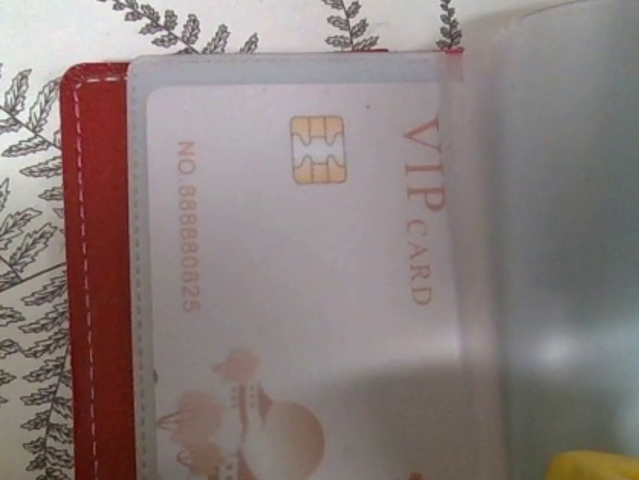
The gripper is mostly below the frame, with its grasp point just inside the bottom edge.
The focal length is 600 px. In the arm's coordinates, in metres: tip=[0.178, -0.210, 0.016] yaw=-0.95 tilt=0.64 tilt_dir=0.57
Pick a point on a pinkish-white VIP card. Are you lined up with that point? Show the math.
Pinkish-white VIP card: pixel (308, 350)
Going straight down, the gripper lands at: (291, 477)
Error right in the picture ≈ 0.003 m
Error up in the picture ≈ 0.019 m
Picture right, in the arm's axes = (cos(yaw), sin(yaw)) = (cos(-0.95), sin(-0.95)) = (0.582, -0.813)
Picture up, in the arm's axes = (-sin(yaw), cos(yaw)) = (0.813, 0.582)
Move = error right × picture right + error up × picture up = 0.003 × (0.582, -0.813) + 0.019 × (0.813, 0.582) = (0.017, 0.009) m
Goal = tip + move = (0.178, -0.210) + (0.017, 0.009) = (0.195, -0.201) m
Distance to move = √(0.017² + 0.009²) = 0.019 m
Lined up (within 0.02 m)? 0.019 < 0.02, so yes
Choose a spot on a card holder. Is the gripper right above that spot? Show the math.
Card holder: pixel (100, 350)
Going straight down, the gripper lands at: (291, 477)
Error right in the picture ≈ -0.031 m
Error up in the picture ≈ 0.020 m
Picture right, in the arm's axes = (cos(yaw), sin(yaw)) = (cos(-0.95), sin(-0.95)) = (0.582, -0.813)
Picture up, in the arm's axes = (-sin(yaw), cos(yaw)) = (0.813, 0.582)
Move = error right × picture right + error up × picture up = -0.031 × (0.582, -0.813) + 0.020 × (0.813, 0.582) = (-0.002, 0.037) m
Goal = tip + move = (0.178, -0.210) + (-0.002, 0.037) = (0.176, -0.173) m
Distance to move = √((-0.002)² + 0.037²) = 0.037 m
Lined up (within 0.02 m)? 0.037 ≥ 0.02, so no
